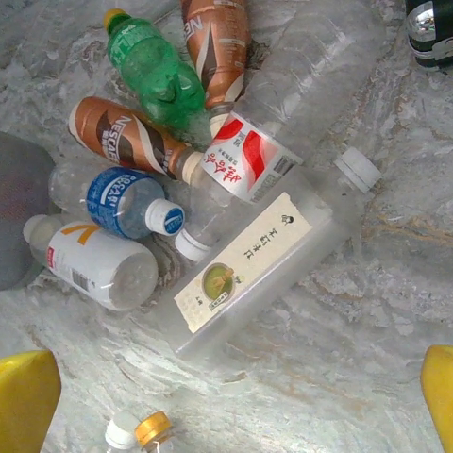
(1) Looking at this image, is the brown bottle near 117,132 placed to the right or the left of the black case near 448,30? Return JSON.
Solution: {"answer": "left"}
(2) Is the white-capped bottle near 113,269 less than 10 cm wide from edge to edge? Return JSON.
Solution: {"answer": true}
(3) In camera-relative terms, what left/right, up/down and forward/back movement carries the white-capped bottle near 113,269 to the position of the green bottle near 167,87? Answer in cm. Use signs: + is right and up and forward. Return JSON.
Solution: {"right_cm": 4.6, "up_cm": 16.2, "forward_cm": 0.4}
(4) With respect to the brown bottle near 117,132, does the white-capped bottle near 113,269 appear down or up in the frame? Return JSON.
Solution: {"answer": "down"}
